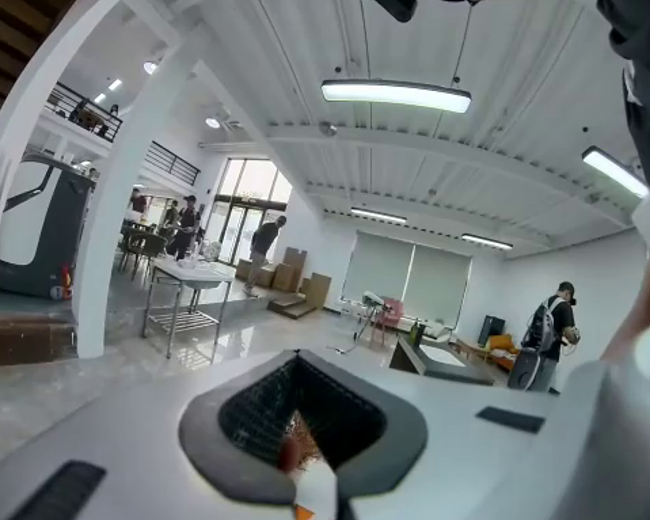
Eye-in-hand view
Q: Assess if the point at 122,348 is at a larger distance from the camera than the point at 257,212. True or false?
A: False
Q: Is the point at 236,352 further away from the camera than the point at 162,160? True or false?
A: False
Q: Tell me the distance from the camera to the point at 467,319. Report lengths in m.
A: 4.67 m
